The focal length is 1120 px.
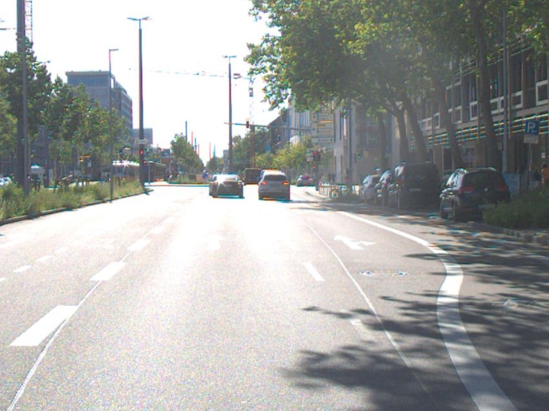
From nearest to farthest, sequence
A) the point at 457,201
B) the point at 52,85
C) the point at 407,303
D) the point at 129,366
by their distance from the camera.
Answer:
the point at 129,366 < the point at 407,303 < the point at 457,201 < the point at 52,85

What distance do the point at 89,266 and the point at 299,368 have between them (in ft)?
31.2

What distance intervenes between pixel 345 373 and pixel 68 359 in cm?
232

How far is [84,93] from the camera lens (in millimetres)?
62586

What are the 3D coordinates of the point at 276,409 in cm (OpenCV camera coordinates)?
(1, 127, 738)

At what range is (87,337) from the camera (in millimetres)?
10441

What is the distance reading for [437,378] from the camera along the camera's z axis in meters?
8.56

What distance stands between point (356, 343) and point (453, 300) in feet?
12.0

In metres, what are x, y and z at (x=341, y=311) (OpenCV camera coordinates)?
(0.74, 1.11, 12.46)

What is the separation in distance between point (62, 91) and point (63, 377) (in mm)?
45624

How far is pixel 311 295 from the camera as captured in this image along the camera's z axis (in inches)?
547

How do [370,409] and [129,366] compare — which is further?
[129,366]

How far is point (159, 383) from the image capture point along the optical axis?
8.09 meters

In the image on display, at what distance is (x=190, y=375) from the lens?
860 cm

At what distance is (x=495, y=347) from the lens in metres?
10.1

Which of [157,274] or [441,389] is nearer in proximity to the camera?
[441,389]

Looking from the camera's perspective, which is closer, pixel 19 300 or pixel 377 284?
pixel 19 300

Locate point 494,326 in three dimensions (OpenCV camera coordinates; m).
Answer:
(2.19, 1.15, 11.29)

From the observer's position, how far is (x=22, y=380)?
8.20 metres

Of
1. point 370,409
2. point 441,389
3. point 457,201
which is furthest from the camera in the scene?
point 457,201

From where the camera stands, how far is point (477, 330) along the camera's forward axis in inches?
439

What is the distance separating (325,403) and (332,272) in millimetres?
9538

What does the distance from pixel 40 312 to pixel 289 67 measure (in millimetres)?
62546
